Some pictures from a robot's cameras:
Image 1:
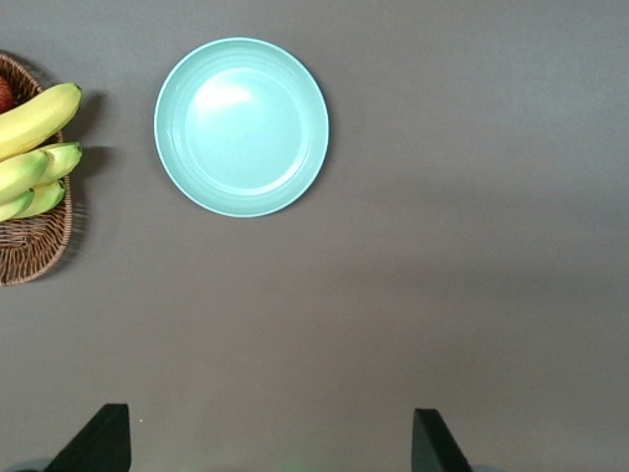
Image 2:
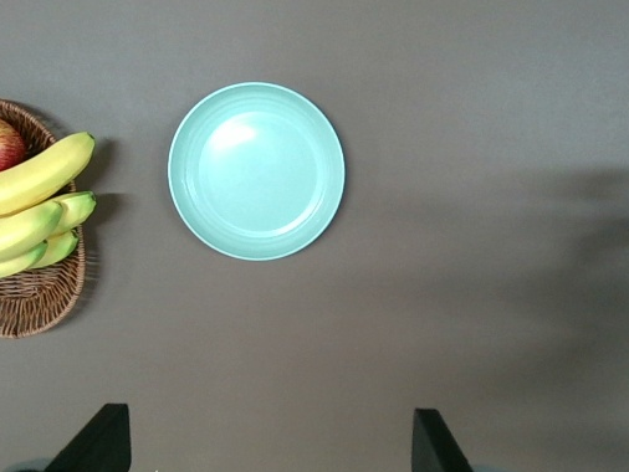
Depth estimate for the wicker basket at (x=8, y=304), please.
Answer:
About 22.6 inches.
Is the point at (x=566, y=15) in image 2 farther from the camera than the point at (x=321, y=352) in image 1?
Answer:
No.
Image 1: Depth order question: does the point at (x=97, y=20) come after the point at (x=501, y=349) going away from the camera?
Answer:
No.
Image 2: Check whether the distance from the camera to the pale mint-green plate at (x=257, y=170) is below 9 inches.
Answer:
No.
